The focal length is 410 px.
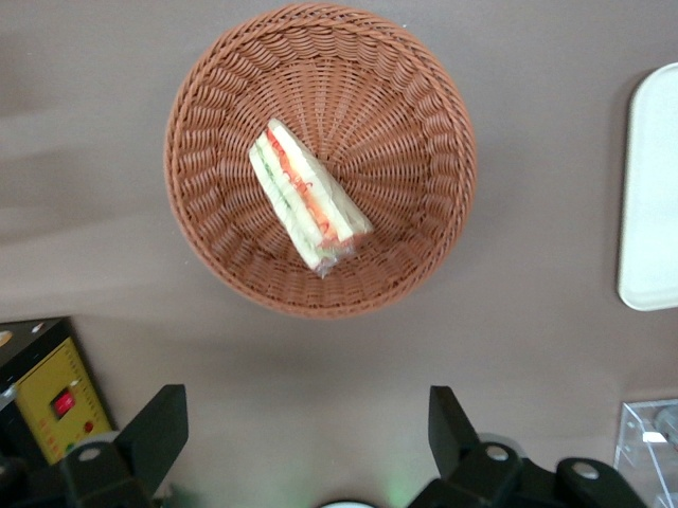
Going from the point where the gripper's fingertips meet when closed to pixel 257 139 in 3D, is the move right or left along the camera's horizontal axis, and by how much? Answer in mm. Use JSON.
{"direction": "left", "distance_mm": 69}

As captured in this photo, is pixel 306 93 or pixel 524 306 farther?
pixel 524 306

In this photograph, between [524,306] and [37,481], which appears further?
[524,306]

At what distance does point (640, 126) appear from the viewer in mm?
409

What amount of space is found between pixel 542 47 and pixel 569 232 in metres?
0.195

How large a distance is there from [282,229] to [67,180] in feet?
0.800

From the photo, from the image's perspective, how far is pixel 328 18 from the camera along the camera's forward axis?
1.088 ft

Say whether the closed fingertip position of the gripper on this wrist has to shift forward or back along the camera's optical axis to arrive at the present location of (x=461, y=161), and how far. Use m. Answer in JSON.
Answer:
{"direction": "forward", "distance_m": 0.207}

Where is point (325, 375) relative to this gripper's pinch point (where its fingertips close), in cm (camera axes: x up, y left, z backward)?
(-9.9, 0.9, -37.5)

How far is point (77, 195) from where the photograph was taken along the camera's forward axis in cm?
45.6

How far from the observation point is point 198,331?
20.44 inches

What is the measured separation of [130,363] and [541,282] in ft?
1.736

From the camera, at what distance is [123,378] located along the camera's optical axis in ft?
1.807

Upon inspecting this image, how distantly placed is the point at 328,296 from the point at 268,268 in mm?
74

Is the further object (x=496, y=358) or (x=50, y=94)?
(x=496, y=358)

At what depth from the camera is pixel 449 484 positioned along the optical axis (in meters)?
0.086

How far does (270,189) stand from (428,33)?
210 mm

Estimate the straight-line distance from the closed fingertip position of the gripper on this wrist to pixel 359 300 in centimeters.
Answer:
27.7

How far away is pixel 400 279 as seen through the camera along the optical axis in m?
0.429

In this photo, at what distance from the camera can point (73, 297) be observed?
1.659 feet

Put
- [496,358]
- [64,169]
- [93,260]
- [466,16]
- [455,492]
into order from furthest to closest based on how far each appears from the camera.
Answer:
[496,358], [93,260], [64,169], [466,16], [455,492]

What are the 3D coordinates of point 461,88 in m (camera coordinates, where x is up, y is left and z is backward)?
(0.168, -0.117, -0.402)

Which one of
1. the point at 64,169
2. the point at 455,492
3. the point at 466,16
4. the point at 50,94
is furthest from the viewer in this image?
the point at 64,169

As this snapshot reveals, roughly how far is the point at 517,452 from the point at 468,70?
14.97 inches

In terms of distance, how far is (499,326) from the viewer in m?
0.503

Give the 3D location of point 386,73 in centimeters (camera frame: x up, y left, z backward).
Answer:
(17.3, -4.1, -38.0)

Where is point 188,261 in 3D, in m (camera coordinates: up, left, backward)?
(-0.003, 0.181, -0.482)
